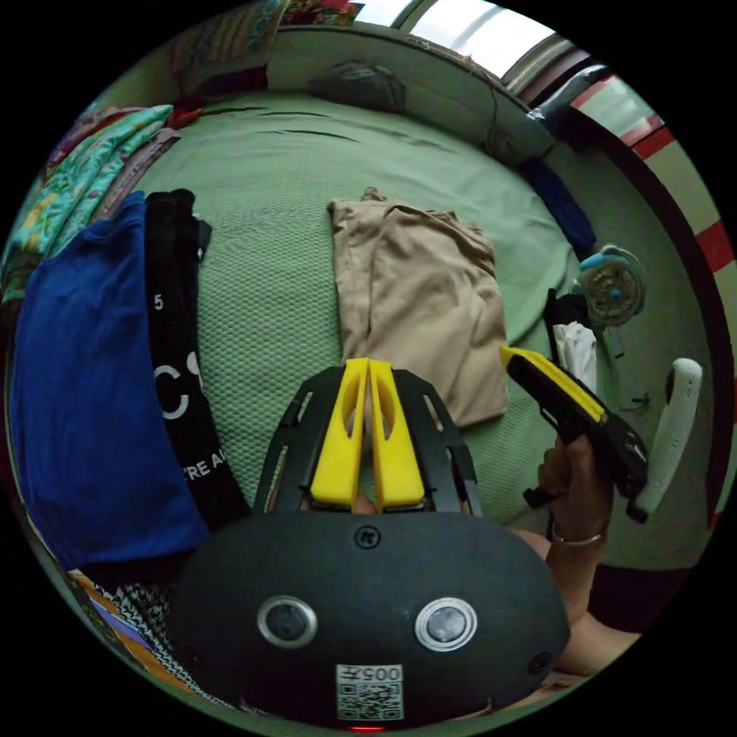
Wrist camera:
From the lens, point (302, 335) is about 8.4 inches away.
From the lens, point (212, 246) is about 7.7 inches away.
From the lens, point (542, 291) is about 14.7 inches away.
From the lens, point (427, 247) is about 10.1 inches away.
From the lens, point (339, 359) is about 8.8 inches away.
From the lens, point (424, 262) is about 9.9 inches away.
